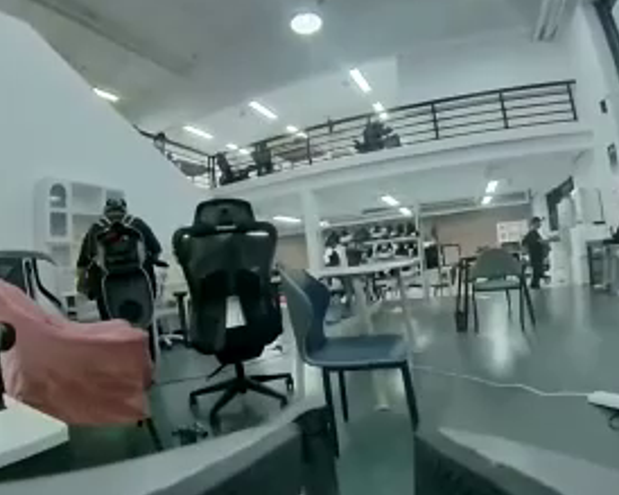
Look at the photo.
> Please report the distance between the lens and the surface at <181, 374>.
It's 273 centimetres away.
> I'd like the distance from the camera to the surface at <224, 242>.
It's about 169 centimetres away.
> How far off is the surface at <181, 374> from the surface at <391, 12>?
Roughly 648 centimetres.
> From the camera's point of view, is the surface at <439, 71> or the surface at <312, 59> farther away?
The surface at <312, 59>, by depth.
